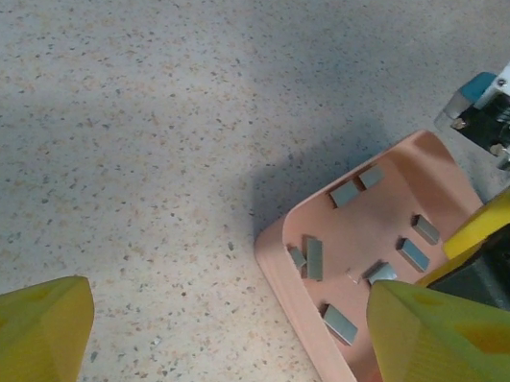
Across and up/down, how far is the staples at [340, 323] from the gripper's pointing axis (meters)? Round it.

right: 0.07 m and down: 0.13 m

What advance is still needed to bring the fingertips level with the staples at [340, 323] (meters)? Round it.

0.10 m

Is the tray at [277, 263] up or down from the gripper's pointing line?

down

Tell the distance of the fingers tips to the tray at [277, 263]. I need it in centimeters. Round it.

12 cm

